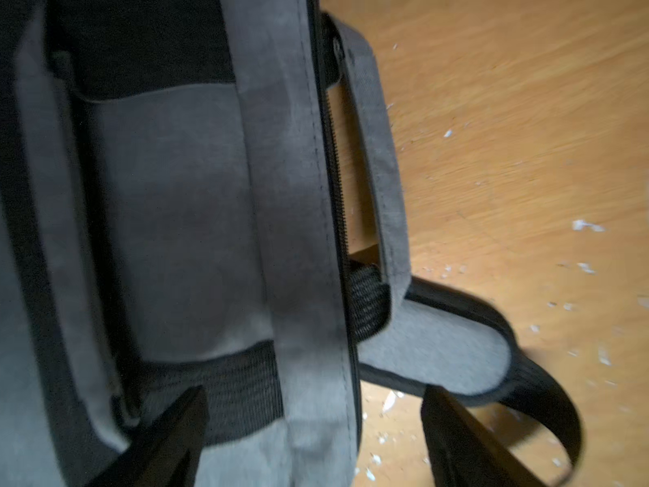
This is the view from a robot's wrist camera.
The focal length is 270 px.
* **which farther pixel 272,466 or pixel 5,281:** Pixel 272,466
* **pixel 304,71 observed depth:** 10.1 cm
* **pixel 580,403 camera distance:** 18.1 cm
* **pixel 11,294 camera range:** 9.6 cm
